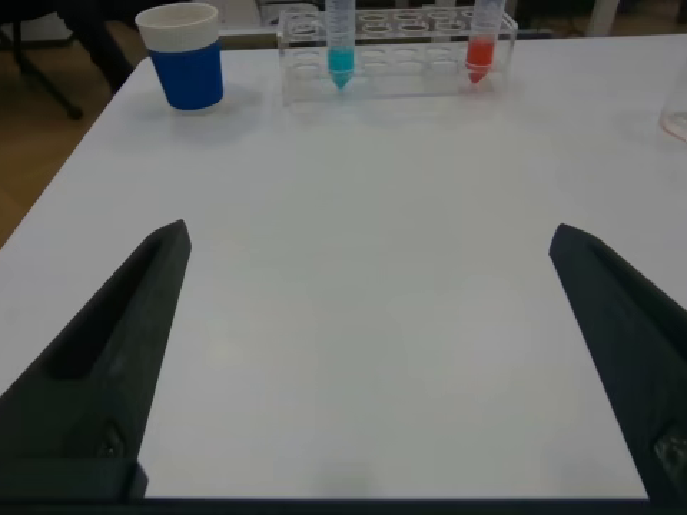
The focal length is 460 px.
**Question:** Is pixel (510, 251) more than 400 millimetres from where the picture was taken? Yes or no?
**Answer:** No.

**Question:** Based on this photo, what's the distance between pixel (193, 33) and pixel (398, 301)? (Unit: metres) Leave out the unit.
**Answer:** 0.318

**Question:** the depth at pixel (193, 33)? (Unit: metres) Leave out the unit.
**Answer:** 0.423

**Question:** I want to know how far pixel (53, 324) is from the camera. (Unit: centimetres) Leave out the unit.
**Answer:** 29.0

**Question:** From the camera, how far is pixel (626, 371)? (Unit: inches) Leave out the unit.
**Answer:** 3.8

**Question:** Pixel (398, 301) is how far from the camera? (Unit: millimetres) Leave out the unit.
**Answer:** 302

